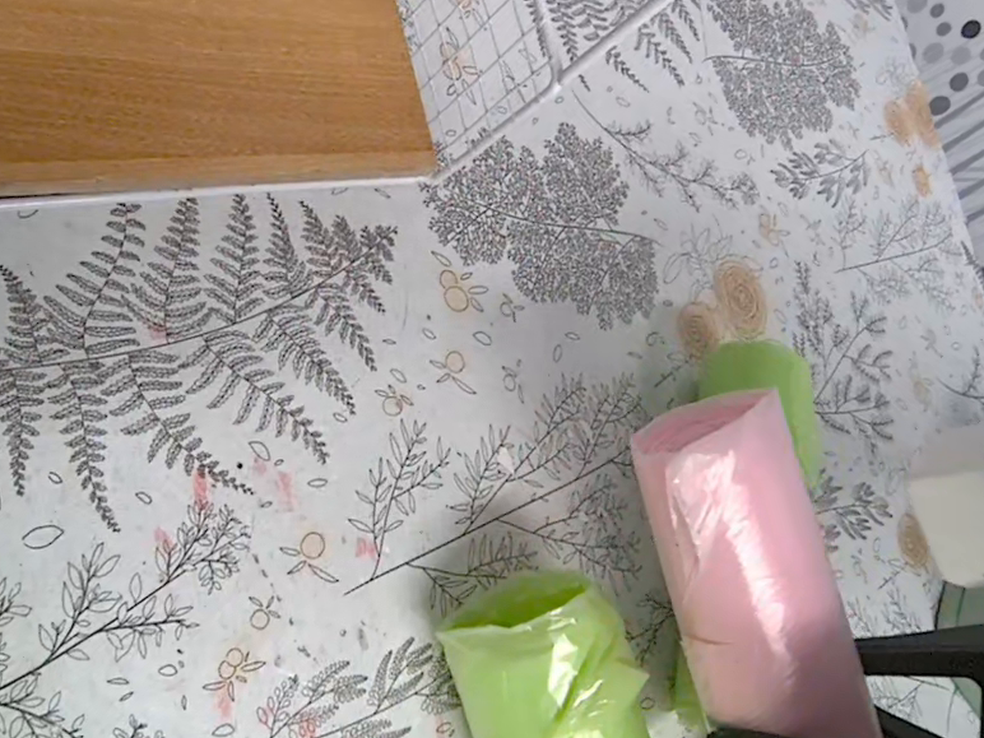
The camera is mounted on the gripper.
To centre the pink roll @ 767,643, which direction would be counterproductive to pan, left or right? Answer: left
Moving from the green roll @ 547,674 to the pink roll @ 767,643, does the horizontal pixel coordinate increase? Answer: yes
